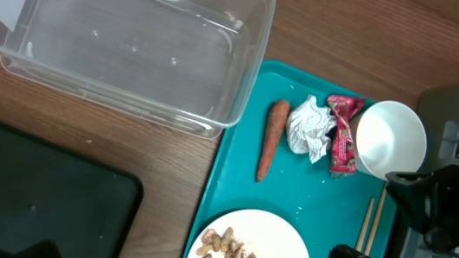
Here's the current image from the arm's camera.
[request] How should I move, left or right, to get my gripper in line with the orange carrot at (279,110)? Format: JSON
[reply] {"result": "right"}
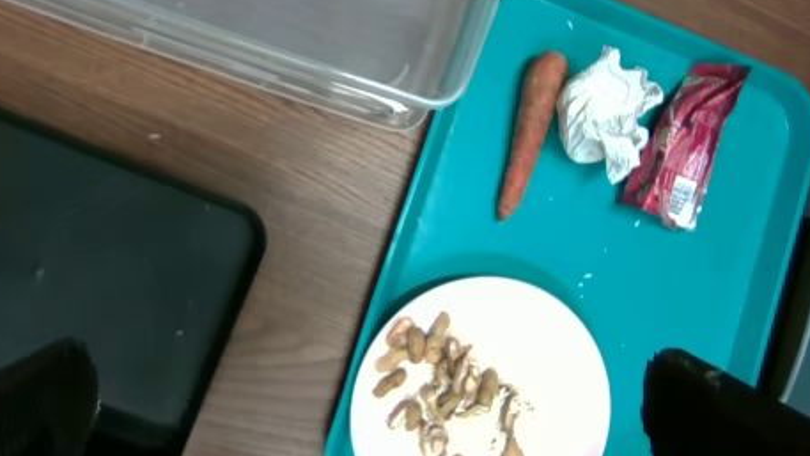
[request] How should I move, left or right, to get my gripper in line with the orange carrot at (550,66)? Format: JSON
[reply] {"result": "right"}
